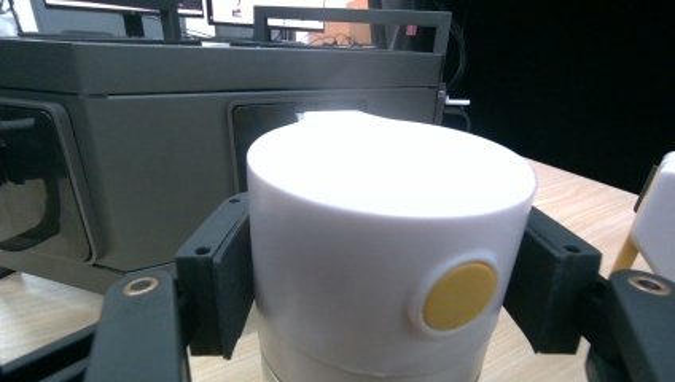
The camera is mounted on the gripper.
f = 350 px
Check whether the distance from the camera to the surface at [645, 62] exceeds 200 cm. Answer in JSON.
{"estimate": false}
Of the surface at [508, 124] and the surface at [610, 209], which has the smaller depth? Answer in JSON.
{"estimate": "surface at [610, 209]"}
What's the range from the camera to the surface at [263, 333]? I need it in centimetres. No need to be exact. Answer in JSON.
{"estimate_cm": 8}
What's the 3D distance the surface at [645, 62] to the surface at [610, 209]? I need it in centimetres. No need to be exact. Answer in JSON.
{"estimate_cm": 98}
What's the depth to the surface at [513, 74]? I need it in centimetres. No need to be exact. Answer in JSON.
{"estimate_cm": 134}
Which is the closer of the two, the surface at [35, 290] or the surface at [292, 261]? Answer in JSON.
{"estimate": "surface at [292, 261]"}
